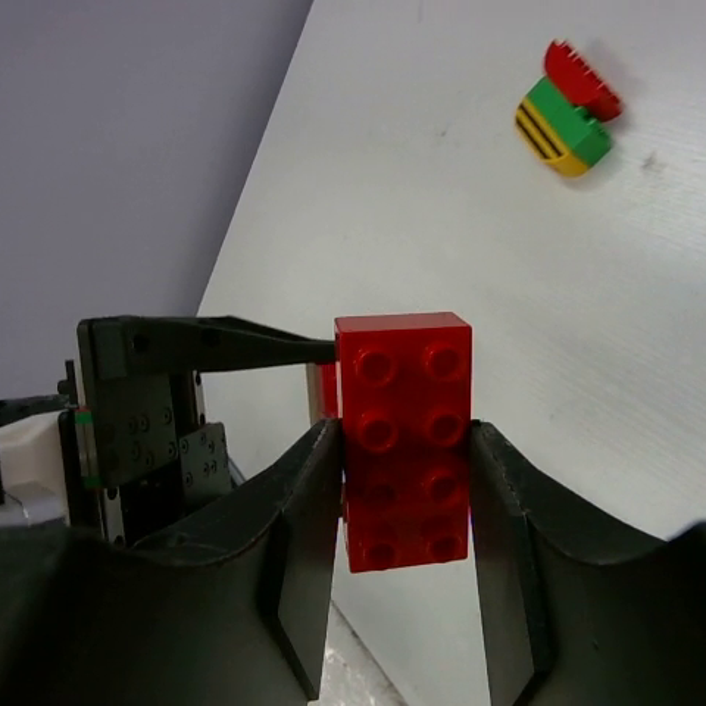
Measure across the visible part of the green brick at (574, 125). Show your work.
Physical span ≈ 6.9 cm
Opposite edges: (535, 87), (604, 155)
Span in pixels = sqrt((604 - 535)^2 + (155 - 87)^2) = 97 px
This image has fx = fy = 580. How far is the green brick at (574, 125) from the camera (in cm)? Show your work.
Depth = focal length * physical span / span in pixels = 580 * 6.9 / 97 = 41.3 cm
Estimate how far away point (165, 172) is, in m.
0.700
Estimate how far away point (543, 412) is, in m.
0.406
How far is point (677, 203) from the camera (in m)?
0.361
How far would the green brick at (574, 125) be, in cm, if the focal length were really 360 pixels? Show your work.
Depth = focal length * physical span / span in pixels = 360 * 6.9 / 97 = 25.6 cm
